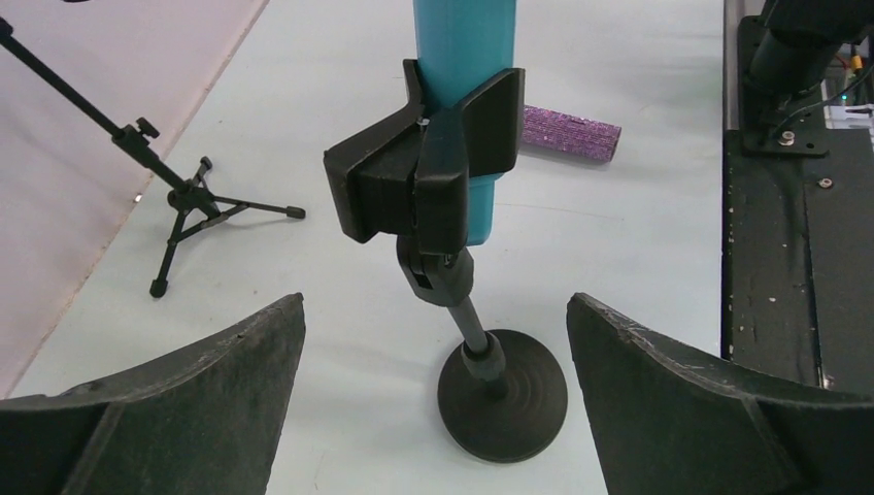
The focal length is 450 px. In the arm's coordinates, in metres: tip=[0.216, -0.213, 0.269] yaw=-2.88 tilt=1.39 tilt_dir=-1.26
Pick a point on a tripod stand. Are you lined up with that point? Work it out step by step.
Tripod stand: pixel (190, 198)
Where the gripper would land if lowered straight down: (508, 416)
Offset right in the image ≈ -0.328 m
Offset up in the image ≈ 0.232 m
Image right, in the arm's axes = (cos(yaw), sin(yaw)) = (cos(-2.88), sin(-2.88)) = (-0.966, -0.259)
Image up, in the arm's axes = (-sin(yaw), cos(yaw)) = (0.259, -0.966)
Move = offset right · image right + offset up · image up = -0.328 · (-0.966, -0.259) + 0.232 · (0.259, -0.966) = (0.377, -0.139) m
New position = tip + move = (0.216, -0.213) + (0.377, -0.139) = (0.593, -0.352) m
Length of the move = √(0.377² + (-0.139)²) = 0.402 m
Lined up (within 0.02 m)? 0.402 ≥ 0.02, so no
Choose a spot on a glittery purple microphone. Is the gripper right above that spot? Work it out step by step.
Glittery purple microphone: pixel (557, 131)
Where the gripper would land if lowered straight down: (508, 416)
Offset right in the image ≈ 0.074 m
Offset up in the image ≈ 0.278 m
Image right, in the arm's axes = (cos(yaw), sin(yaw)) = (cos(-2.88), sin(-2.88)) = (-0.966, -0.259)
Image up, in the arm's axes = (-sin(yaw), cos(yaw)) = (0.259, -0.966)
Move = offset right · image right + offset up · image up = 0.074 · (-0.966, -0.259) + 0.278 · (0.259, -0.966) = (0.001, -0.288) m
New position = tip + move = (0.216, -0.213) + (0.001, -0.288) = (0.217, -0.501) m
Length of the move = √(0.001² + (-0.288)²) = 0.288 m
Lined up (within 0.02 m)? 0.288 ≥ 0.02, so no
